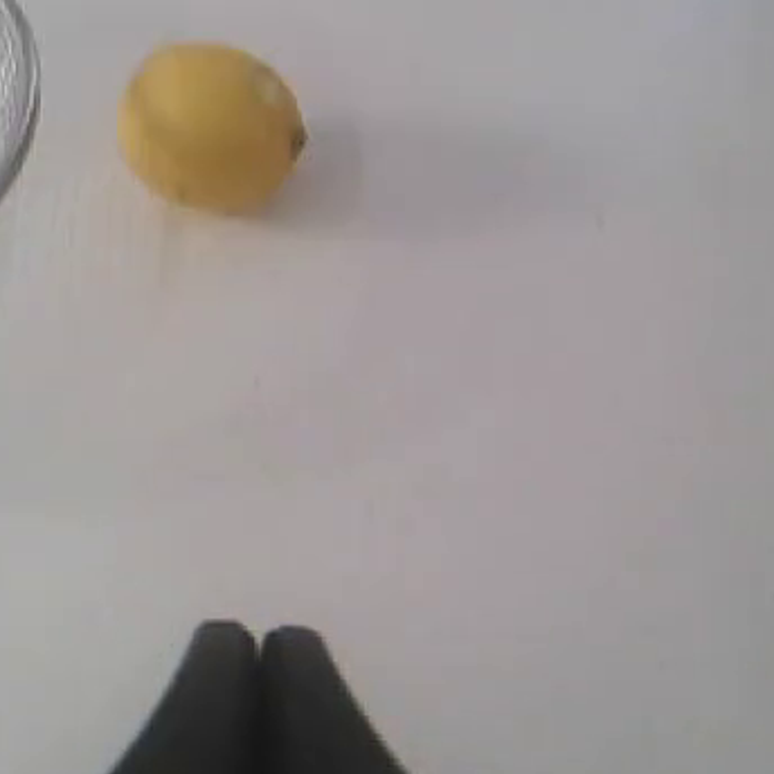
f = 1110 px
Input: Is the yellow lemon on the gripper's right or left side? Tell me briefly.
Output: Left, that's it.
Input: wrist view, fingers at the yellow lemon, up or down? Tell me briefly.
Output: Up, in the image.
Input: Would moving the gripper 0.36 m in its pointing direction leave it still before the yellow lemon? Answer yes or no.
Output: No
